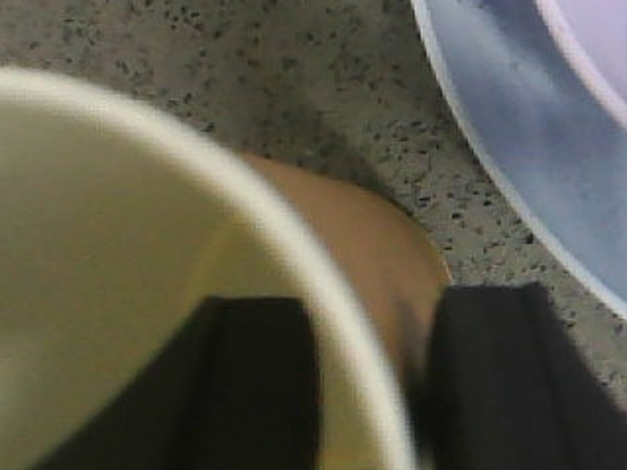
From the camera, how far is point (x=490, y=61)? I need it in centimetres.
Roughly 18.5 centimeters from the viewpoint.
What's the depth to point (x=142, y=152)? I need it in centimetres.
Point (x=142, y=152) sits about 11.6 centimeters away.
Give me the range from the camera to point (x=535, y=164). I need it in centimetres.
Somewhere near 18.8 centimeters.
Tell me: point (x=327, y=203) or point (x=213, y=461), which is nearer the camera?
Point (x=213, y=461) is nearer the lens.
